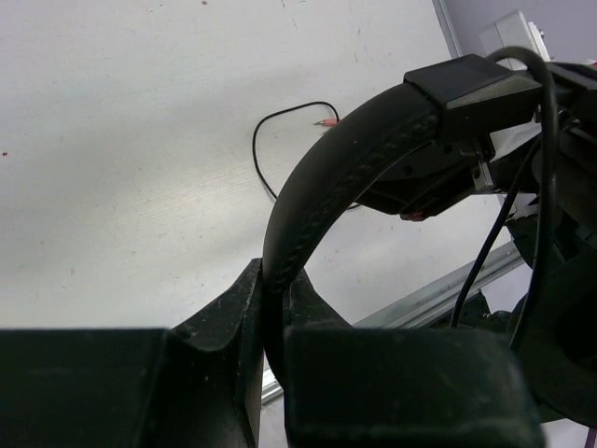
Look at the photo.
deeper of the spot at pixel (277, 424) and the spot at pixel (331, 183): the spot at pixel (277, 424)
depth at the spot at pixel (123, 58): 440 millimetres
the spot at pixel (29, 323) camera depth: 391 millimetres
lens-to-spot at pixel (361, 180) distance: 95 millimetres
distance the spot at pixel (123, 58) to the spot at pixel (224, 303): 452 millimetres
